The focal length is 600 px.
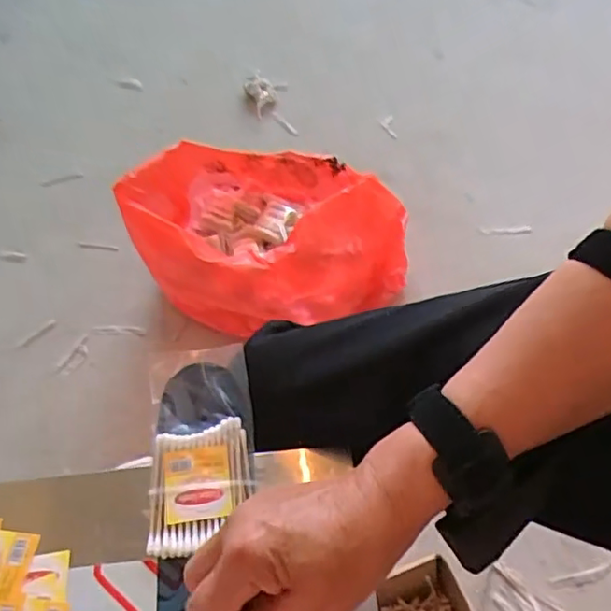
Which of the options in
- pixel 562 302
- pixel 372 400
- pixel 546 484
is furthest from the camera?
pixel 372 400

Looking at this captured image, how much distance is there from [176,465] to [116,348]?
2.051 ft

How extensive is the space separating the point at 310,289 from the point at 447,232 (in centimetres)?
38.9

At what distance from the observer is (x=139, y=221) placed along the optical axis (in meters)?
0.838

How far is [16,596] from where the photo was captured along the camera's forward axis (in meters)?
0.343

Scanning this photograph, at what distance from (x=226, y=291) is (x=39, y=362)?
330mm

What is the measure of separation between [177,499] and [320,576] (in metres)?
0.120

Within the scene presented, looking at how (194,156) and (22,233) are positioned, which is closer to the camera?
(194,156)

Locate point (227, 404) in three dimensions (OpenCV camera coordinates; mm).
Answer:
(-52, 65, 399)

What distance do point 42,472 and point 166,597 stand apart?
1.874 feet

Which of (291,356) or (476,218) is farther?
(476,218)

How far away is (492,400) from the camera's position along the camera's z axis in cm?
29.5

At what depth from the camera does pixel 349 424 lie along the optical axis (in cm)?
38.6

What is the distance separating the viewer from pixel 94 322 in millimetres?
980

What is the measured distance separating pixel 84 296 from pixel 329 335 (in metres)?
0.717

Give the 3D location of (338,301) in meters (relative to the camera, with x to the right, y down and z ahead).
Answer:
(0.051, -0.006, 0.928)

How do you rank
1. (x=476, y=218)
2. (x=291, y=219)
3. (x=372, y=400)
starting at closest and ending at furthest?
(x=372, y=400)
(x=291, y=219)
(x=476, y=218)

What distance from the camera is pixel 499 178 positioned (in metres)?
1.400

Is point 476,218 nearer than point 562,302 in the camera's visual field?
No

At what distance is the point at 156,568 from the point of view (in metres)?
0.353

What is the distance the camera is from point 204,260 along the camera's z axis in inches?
33.21

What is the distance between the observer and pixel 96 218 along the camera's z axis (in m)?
1.077

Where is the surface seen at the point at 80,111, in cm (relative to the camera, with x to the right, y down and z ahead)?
(-53.0, -45.8, 141.9)
